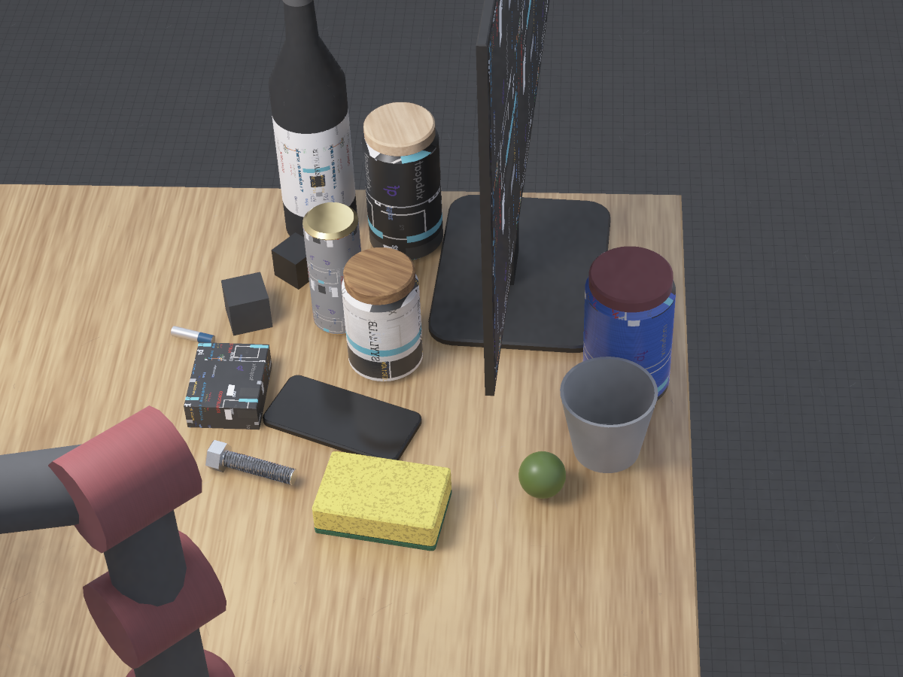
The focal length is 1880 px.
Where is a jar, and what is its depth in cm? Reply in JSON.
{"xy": [382, 314], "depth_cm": 174.1}
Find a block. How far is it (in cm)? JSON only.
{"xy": [291, 261], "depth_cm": 188.6}
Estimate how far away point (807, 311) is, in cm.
284.1
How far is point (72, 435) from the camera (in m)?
1.77
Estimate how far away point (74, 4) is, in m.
3.47
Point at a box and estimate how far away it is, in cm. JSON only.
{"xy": [228, 386], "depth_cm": 177.1}
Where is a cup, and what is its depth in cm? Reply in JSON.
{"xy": [608, 403], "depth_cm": 174.6}
